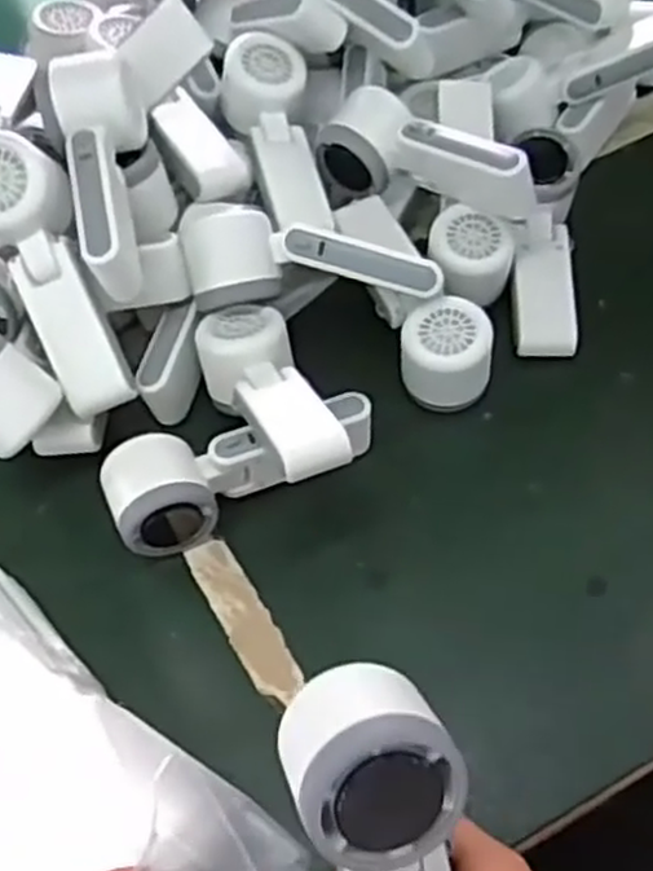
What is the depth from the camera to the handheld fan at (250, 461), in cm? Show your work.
Opposite edges: (114, 528), (366, 396)
Real size across the line of sight ≈ 17.7 cm
Size in pixels = √((366 - 114)² + (528 - 396)²) = 284 px
Focal length ≈ 910 px
Distance from the camera = focal length × real size / size in pixels = 910 × 17.7 / 284 = 56.7 cm
